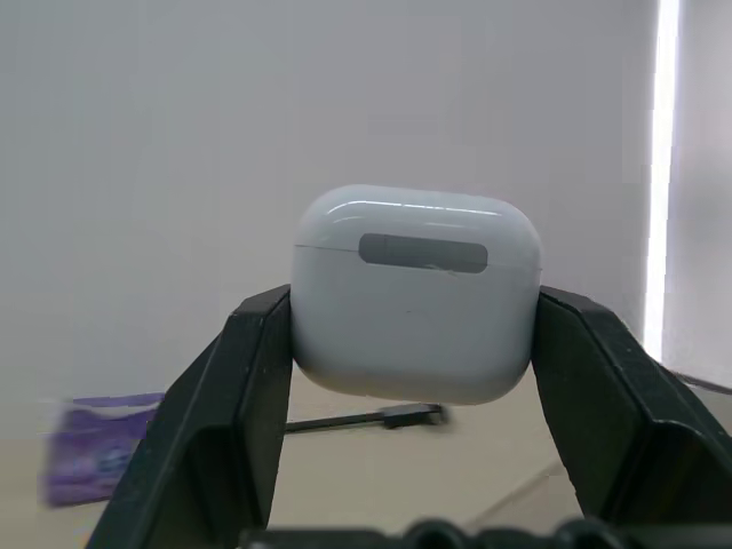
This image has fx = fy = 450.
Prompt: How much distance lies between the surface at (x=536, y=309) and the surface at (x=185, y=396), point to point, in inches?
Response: 2.6in

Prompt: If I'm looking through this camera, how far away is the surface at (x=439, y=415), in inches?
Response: 20.4in

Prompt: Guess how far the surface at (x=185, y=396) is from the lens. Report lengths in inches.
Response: 2.5in

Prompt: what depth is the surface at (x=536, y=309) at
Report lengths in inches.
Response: 3.6in

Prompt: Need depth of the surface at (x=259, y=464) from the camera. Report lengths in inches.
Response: 2.7in

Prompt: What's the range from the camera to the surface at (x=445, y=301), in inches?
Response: 3.5in

